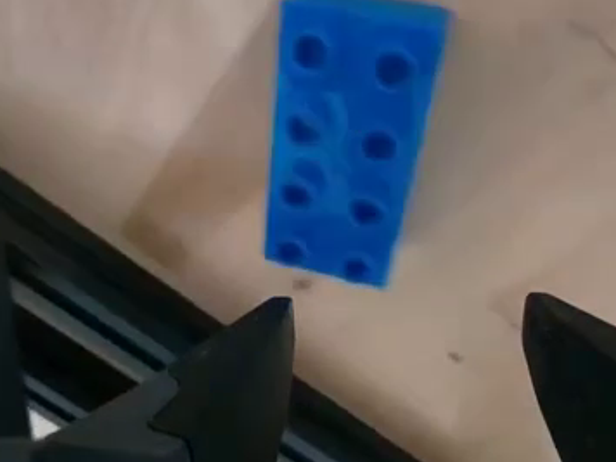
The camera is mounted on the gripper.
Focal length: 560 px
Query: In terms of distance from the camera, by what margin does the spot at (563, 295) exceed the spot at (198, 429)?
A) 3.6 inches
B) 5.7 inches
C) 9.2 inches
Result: A
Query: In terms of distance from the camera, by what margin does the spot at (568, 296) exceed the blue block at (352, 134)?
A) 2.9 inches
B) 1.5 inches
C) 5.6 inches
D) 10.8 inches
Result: B
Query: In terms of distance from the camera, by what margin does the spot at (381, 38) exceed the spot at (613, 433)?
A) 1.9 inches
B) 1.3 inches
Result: B
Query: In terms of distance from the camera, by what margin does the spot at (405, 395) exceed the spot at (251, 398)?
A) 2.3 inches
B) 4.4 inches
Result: B
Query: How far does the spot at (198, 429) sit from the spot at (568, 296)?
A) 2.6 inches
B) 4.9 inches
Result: B
